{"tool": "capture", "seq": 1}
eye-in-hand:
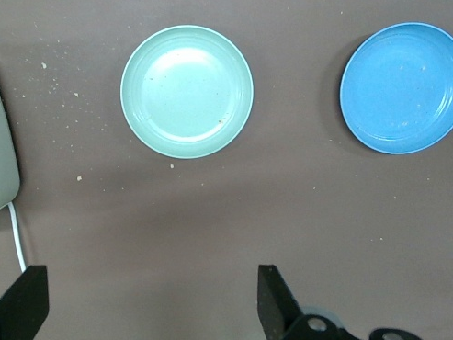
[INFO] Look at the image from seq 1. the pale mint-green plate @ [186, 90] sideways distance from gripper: Right: 25 mm
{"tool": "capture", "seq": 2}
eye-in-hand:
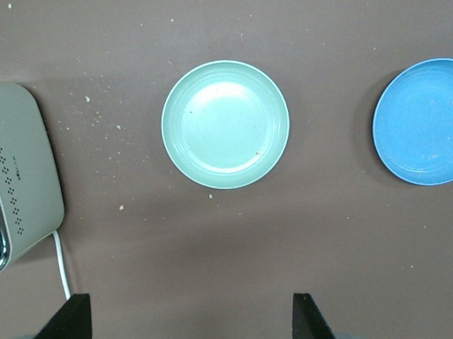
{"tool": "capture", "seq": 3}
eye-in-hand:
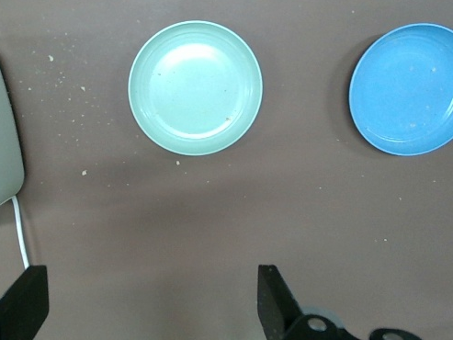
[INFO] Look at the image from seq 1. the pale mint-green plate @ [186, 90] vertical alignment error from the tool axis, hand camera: Up: 101 mm
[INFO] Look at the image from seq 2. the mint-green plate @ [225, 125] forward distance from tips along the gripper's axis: 393 mm
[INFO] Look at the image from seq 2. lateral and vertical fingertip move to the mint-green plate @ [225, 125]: Right: 27 mm / up: 103 mm
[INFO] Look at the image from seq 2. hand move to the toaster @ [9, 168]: Left: 245 mm / up: 42 mm / forward: 263 mm
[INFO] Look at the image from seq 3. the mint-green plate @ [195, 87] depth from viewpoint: 542 mm
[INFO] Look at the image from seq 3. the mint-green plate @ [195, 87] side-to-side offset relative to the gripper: Right: 39 mm
